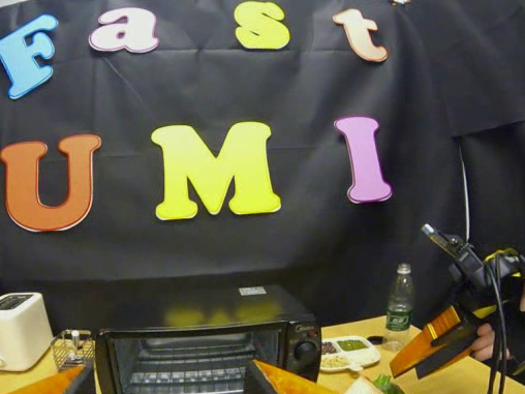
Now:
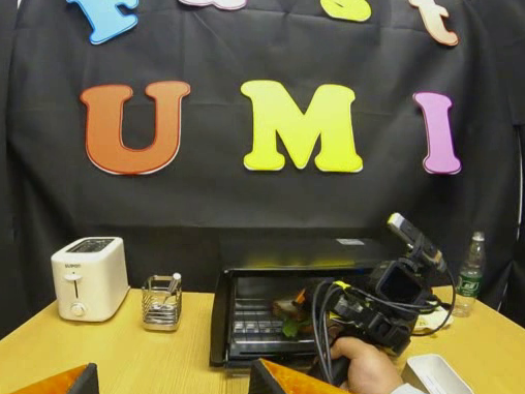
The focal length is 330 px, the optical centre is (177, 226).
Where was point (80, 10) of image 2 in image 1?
[0, 63]
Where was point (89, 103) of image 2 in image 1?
[8, 161]
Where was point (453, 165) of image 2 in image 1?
[381, 192]
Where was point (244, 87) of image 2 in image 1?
[154, 134]
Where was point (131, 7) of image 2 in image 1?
[47, 58]
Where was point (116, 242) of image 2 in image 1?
[34, 298]
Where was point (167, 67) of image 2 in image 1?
[79, 120]
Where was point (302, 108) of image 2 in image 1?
[214, 150]
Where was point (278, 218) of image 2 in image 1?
[193, 265]
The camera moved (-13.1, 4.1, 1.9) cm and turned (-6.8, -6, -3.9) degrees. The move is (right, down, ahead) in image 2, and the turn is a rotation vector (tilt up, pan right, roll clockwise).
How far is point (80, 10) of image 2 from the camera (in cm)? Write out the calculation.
Same point in image 1: (0, 63)
Lens distortion: too large to triangulate
Depth by eye ≈ 79.3 cm
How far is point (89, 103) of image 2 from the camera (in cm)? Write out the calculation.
Same point in image 1: (8, 161)
Lens distortion: too large to triangulate
Depth by eye ≈ 82.3 cm
